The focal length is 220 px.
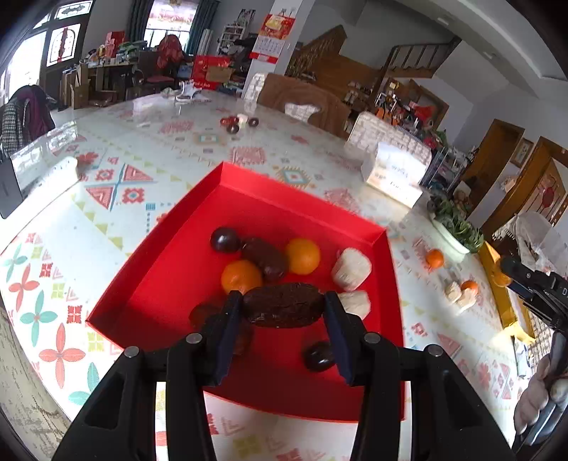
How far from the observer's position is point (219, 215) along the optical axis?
235mm

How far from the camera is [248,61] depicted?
1.981 metres

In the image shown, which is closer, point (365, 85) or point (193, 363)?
point (193, 363)

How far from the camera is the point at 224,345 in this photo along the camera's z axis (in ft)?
0.258

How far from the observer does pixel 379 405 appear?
1.74 inches

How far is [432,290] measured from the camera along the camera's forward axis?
0.898 feet

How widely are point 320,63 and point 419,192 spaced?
4.174 metres

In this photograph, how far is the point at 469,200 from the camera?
8.249 ft

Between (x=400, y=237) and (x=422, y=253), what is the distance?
0.185 feet

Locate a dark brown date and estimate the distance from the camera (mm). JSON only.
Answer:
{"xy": [283, 305], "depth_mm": 107}

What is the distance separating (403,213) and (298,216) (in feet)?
0.927

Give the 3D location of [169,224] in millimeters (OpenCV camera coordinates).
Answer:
(-103, -13, 178)

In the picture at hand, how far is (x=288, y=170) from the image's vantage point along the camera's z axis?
1.209 feet

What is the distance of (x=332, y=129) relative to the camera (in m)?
0.845

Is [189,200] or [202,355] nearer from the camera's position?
[202,355]

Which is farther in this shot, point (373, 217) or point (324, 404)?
point (373, 217)

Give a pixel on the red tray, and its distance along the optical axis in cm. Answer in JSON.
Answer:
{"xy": [170, 262], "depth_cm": 17.4}

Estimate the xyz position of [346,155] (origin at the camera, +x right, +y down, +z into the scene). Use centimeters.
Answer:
(17.3, -23.1, 55.2)

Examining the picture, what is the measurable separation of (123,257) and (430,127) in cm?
330.7
